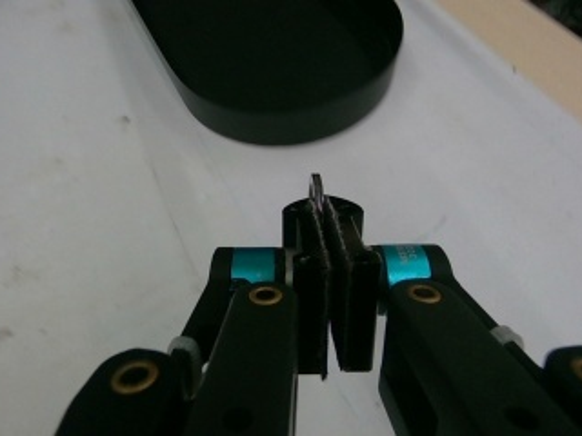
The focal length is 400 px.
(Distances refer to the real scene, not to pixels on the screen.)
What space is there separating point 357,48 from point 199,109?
123 millimetres

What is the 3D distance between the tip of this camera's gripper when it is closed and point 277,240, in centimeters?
10.1

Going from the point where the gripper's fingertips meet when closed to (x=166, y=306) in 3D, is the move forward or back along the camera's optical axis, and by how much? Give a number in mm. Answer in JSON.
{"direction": "forward", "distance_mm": 85}

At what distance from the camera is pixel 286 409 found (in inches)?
1.88

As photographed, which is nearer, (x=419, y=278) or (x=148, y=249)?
(x=419, y=278)

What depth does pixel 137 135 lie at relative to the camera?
254 mm

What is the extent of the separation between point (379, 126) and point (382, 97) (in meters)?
0.019

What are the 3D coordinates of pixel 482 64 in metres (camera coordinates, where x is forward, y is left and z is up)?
(0.271, -0.130, 0.104)

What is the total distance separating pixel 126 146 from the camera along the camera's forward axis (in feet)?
0.819

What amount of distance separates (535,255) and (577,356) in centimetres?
16.5

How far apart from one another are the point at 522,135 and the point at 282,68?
0.159m

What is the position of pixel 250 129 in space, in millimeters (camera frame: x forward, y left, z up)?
(230, 24, 52)

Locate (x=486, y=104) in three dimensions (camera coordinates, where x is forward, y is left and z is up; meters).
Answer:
(0.253, -0.123, 0.072)

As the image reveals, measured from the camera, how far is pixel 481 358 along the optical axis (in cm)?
5.7

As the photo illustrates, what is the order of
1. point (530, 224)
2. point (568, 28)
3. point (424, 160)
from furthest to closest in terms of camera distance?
point (568, 28), point (424, 160), point (530, 224)

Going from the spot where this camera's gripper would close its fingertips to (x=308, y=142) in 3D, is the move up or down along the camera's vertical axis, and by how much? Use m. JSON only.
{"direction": "up", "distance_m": 0.053}

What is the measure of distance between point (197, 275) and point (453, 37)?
0.244 metres

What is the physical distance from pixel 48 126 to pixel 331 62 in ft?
0.655

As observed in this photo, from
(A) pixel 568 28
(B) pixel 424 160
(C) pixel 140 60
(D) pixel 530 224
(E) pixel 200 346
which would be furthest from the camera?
(A) pixel 568 28

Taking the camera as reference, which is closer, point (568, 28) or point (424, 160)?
point (424, 160)

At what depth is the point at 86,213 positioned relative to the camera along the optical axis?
0.226 metres

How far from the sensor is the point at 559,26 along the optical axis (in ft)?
1.025

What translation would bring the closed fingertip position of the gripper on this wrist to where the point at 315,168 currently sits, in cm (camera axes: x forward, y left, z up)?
(12.2, -0.9, 3.6)

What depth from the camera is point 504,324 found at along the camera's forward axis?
187 millimetres

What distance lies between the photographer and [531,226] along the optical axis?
8.27 inches

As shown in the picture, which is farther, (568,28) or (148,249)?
(568,28)

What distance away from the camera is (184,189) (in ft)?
0.758
